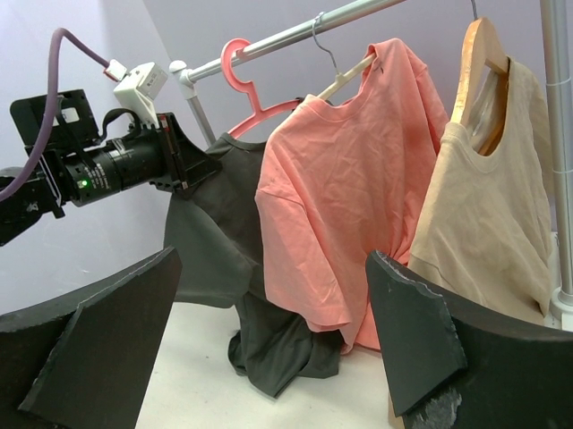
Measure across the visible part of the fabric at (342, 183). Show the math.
True size ~ 41.2 cm
Edge pixels: (305, 318), (382, 42)
Size in the image = sqrt((382 - 305)**2 + (318 - 42)**2) = 287 px
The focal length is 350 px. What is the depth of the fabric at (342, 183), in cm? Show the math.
Distance from the camera = focal length * true size / size in the image = 350 * 41.2 / 287 = 50.2 cm
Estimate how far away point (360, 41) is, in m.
0.684
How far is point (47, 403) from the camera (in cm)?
7.1
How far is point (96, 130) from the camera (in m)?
0.370
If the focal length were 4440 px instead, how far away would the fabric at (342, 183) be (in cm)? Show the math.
Distance from the camera = focal length * true size / size in the image = 4440 * 41.2 / 287 = 637.4 cm
